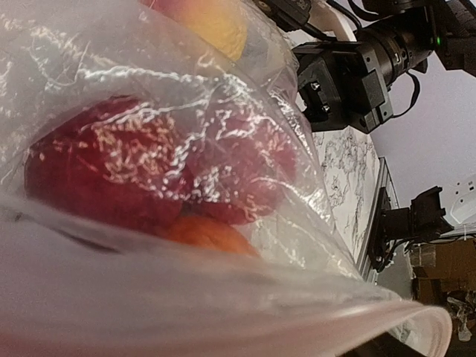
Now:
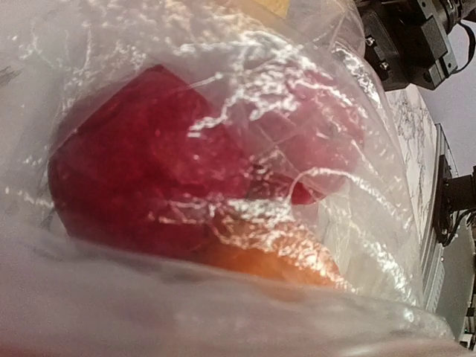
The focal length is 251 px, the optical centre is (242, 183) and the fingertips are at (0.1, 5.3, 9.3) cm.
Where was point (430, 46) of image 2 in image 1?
[368, 96]
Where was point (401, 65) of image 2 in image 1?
[342, 110]
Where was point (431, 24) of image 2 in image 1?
[372, 77]
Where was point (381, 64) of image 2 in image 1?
[322, 107]
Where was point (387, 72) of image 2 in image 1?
[328, 114]
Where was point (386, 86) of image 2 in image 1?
[323, 127]
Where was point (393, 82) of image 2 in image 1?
[332, 124]
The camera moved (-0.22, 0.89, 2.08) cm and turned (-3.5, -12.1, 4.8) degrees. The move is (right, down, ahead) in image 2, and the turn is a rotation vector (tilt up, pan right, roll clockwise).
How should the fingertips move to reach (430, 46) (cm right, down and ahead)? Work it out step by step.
Same point in image 1: (368, 96)
Lens distortion: too large to triangulate
Depth ~ 11.0 cm
Right of the camera ~ 11.7 cm
Down from the camera ~ -8.5 cm
From the fingertips = (right, down, depth) - fingertips = (11.7, -8.5, 11.0) - (0.1, 5.3, 9.3) = (11.6, -13.8, 1.7) cm
Between the fingers? no
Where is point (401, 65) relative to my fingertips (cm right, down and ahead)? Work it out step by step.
Same point in image 1: (342, 110)
Lens distortion: too large to triangulate
Depth ~ 14.1 cm
Right of the camera ~ 11.4 cm
Down from the camera ~ -8.4 cm
From the fingertips = (right, down, depth) - fingertips = (11.4, -8.4, 14.1) - (0.1, 5.3, 9.3) = (11.3, -13.7, 4.8) cm
Between the fingers? no
